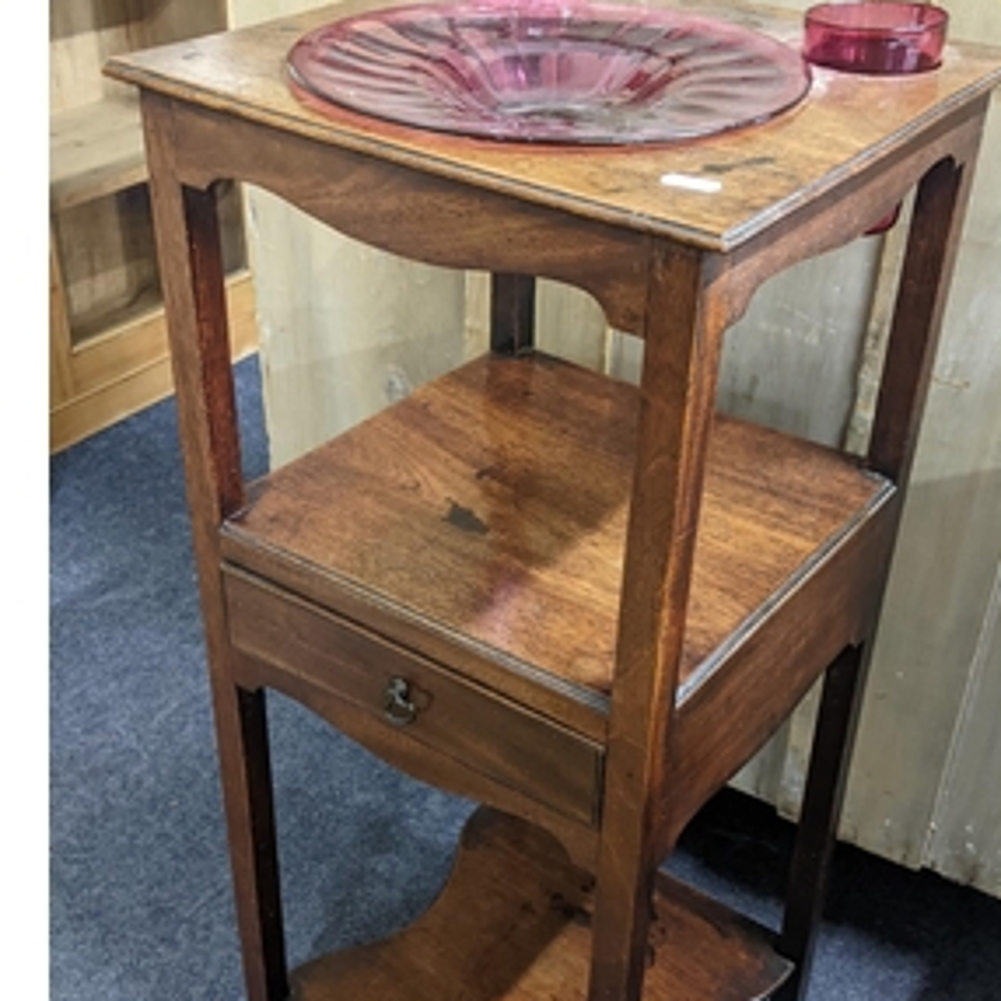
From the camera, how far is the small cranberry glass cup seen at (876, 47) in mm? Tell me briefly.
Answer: Roughly 1153 mm.
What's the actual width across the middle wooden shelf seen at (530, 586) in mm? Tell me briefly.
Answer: Around 315 mm across.
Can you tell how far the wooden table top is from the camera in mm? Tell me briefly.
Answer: Roughly 1016 mm.
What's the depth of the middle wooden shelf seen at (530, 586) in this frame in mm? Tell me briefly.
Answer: I'd estimate 1238 mm.
